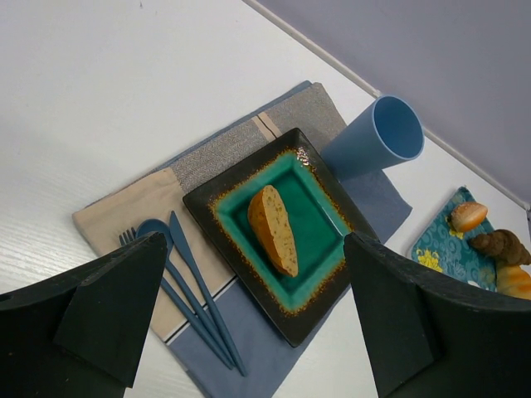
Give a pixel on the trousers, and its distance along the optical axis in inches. I can't find the trousers in this picture.
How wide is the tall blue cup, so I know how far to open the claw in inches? 2.9in
